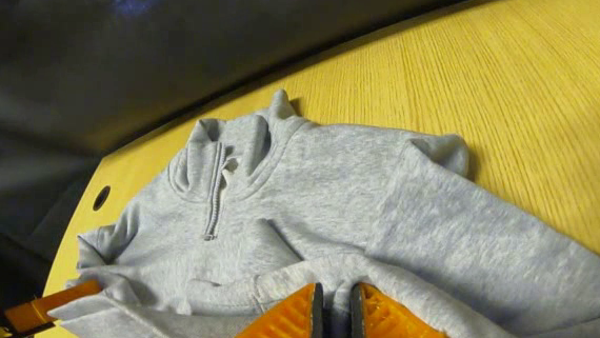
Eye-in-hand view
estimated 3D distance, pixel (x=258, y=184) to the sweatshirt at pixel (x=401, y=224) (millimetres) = 140
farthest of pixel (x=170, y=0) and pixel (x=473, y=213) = pixel (x=170, y=0)
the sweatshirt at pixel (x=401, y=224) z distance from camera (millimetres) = 159
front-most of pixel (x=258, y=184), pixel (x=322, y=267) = pixel (x=322, y=267)
